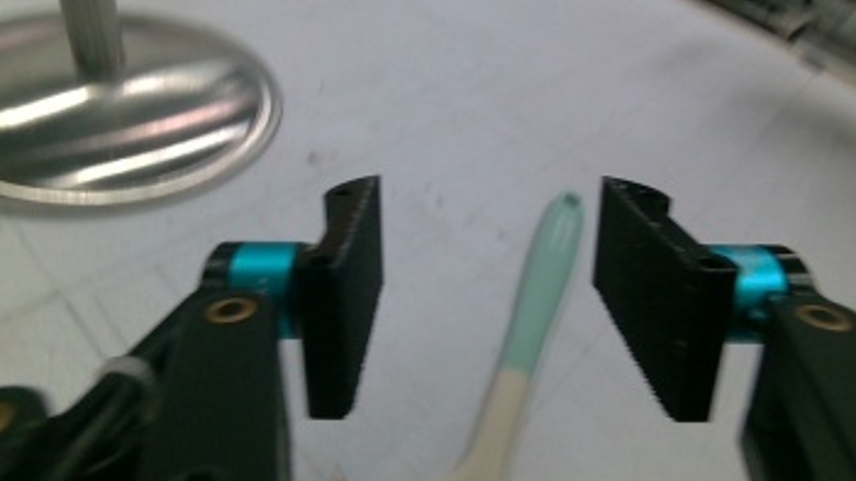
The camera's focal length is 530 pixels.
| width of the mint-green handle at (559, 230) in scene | 17 millimeters |
